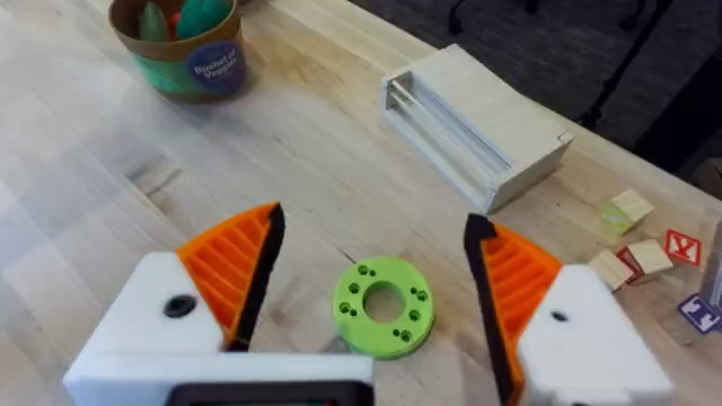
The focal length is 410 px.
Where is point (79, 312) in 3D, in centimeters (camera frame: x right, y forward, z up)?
(-25.6, 36.9, -10.4)

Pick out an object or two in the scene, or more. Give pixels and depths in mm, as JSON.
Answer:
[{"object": "wooden box", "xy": [480, 129], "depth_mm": 424}, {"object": "lime disc", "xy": [384, 307], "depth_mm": 374}]

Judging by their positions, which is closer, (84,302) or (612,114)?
(84,302)

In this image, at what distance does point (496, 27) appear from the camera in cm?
200.6

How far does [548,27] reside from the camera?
6.621 feet

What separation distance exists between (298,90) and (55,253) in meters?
0.314

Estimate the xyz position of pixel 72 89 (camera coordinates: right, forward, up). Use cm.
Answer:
(-37.1, 52.2, 13.6)

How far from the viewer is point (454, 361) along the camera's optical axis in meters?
0.351

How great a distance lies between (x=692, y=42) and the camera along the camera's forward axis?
6.614ft

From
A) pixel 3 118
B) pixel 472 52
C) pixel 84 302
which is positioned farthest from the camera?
pixel 472 52

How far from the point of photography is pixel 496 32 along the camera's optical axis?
1989 millimetres

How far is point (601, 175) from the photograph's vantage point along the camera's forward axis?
461 mm

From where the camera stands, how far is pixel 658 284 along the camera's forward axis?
0.391 m

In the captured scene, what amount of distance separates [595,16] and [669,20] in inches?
15.72

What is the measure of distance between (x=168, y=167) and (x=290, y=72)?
19.8cm

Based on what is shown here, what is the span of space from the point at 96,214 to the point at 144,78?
20.5 centimetres

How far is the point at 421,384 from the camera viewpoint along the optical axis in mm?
341

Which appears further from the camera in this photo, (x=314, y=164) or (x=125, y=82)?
(x=125, y=82)
